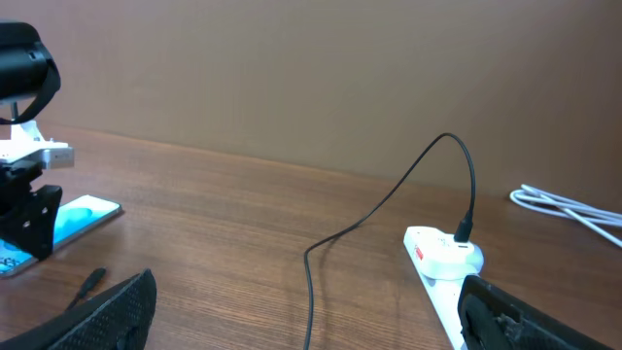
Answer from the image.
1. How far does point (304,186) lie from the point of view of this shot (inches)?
Around 21.7 in.
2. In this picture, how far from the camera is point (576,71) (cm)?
Approximately 49.3 cm.
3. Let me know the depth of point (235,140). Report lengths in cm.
It's about 63.9 cm away.
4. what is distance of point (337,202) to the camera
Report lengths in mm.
Its depth is about 511 mm.
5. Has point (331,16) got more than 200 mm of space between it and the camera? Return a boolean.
True
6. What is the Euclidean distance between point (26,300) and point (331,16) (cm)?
Straight line: 53.2 cm.
